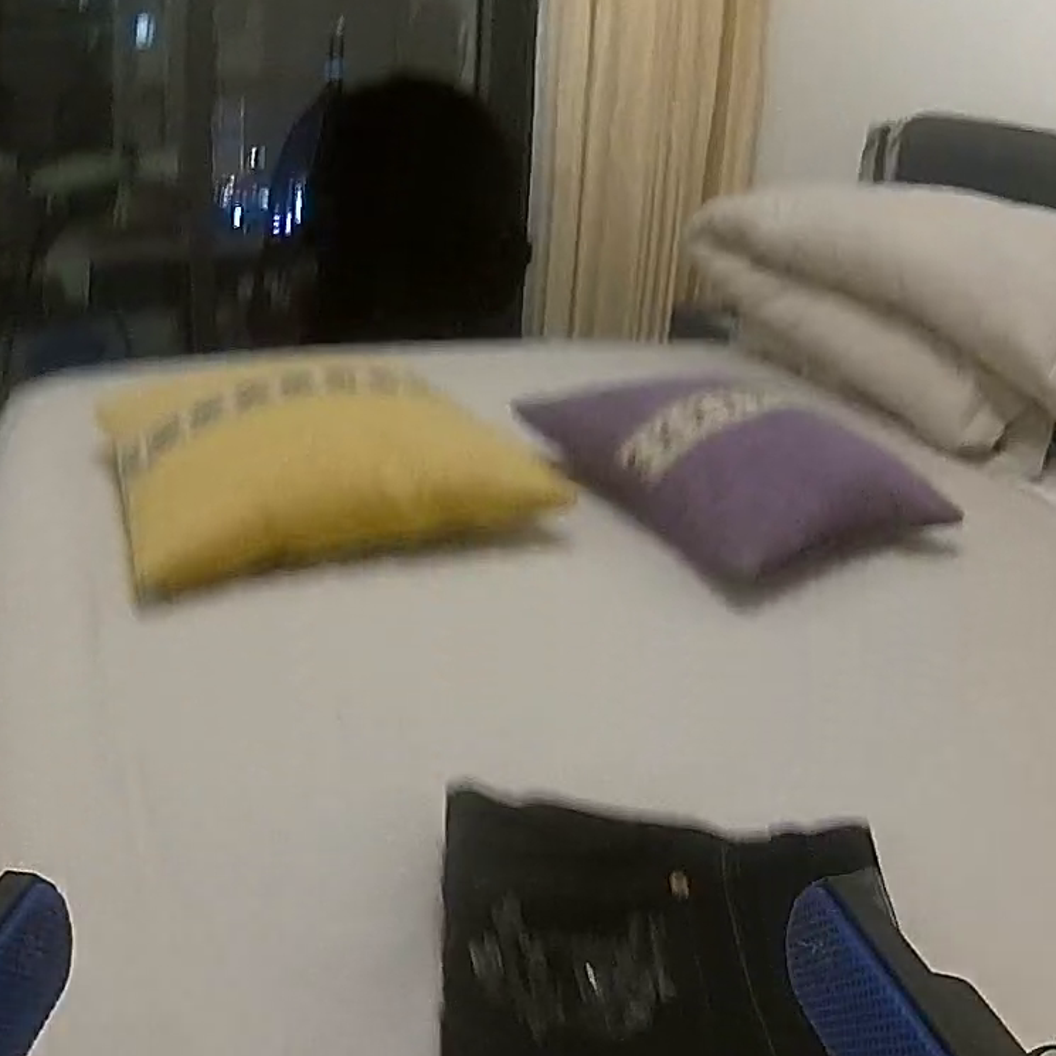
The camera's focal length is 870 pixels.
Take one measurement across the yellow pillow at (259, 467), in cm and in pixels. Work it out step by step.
Physical size ≈ 40.2 cm
Edge pixels: (123, 495), (483, 423)
Size in the image = √((483 − 123)² + (495 − 423)²) = 367 px
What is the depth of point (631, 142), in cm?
238.4
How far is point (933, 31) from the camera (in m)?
1.67
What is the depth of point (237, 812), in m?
0.58
